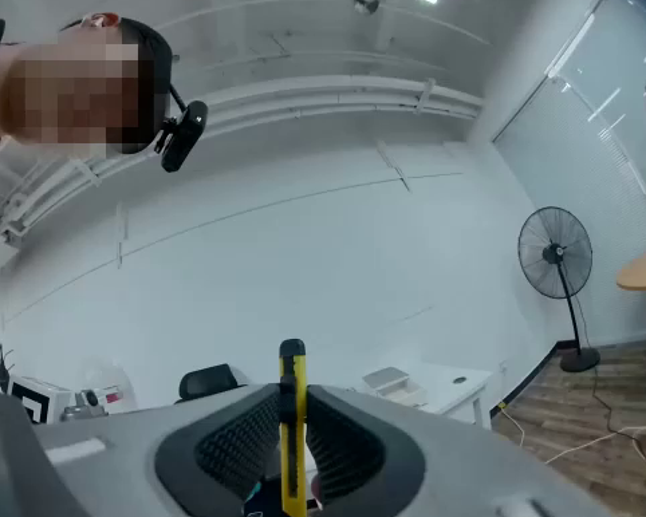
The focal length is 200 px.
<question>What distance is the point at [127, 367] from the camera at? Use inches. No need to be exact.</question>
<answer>That's 36 inches.</answer>
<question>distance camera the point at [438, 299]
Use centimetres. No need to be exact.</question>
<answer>Its depth is about 133 centimetres.</answer>
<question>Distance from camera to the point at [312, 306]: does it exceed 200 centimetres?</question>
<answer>Nope.</answer>
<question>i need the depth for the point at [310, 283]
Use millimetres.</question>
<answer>1264 millimetres from the camera.</answer>
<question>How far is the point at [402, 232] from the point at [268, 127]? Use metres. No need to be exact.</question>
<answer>I'd say 1.51 metres.</answer>
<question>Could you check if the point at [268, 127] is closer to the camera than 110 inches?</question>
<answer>Yep.</answer>
